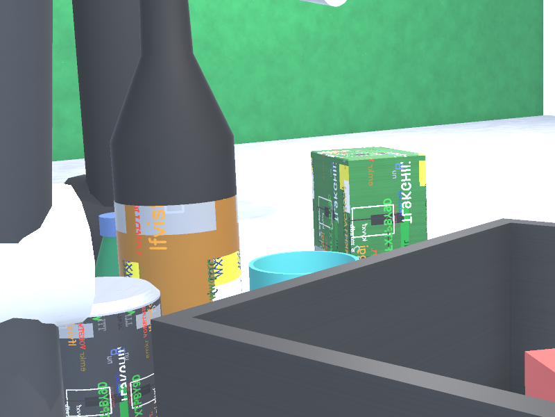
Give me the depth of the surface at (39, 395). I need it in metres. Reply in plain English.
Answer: Estimated at 0.322 m.
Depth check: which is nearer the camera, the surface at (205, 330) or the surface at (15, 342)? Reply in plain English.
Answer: The nearer one is the surface at (15, 342).
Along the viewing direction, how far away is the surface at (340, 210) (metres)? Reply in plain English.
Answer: About 0.675 m.
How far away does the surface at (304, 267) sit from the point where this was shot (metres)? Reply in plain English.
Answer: I'd say 0.668 m.
